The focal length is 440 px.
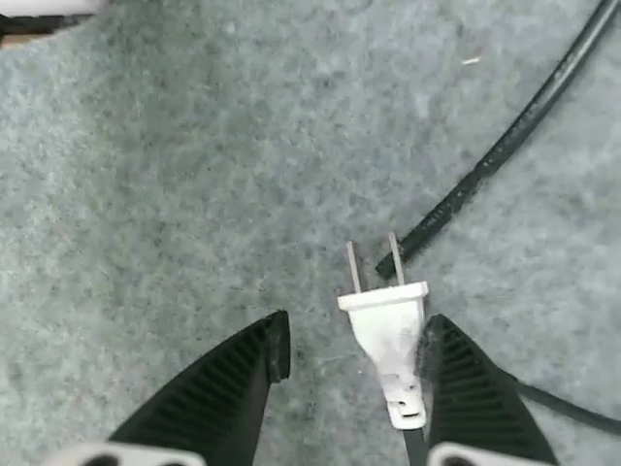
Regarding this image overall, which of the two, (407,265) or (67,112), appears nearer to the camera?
(407,265)

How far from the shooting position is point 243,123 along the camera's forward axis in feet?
0.45

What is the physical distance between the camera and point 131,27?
141mm

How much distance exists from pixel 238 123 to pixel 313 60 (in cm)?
3.0

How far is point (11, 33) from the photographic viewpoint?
0.496 feet

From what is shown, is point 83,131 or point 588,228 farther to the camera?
point 83,131

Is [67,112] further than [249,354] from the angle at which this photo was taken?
Yes

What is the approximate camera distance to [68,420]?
0.552ft

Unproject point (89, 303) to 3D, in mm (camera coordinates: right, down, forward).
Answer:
(-83, 25, 158)

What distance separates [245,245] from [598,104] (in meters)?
0.11

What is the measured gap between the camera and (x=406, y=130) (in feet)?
0.41

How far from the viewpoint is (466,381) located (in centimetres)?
9.2

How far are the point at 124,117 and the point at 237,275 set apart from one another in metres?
0.06

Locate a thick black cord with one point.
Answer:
(505, 146)

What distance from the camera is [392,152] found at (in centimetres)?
12.7

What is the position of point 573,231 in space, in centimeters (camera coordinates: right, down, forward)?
(6.8, 0.0, 11.8)

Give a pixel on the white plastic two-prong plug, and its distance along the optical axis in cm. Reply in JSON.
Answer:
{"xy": [387, 331], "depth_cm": 12.3}

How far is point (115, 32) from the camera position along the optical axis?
5.60 inches

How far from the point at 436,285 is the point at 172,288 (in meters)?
0.09
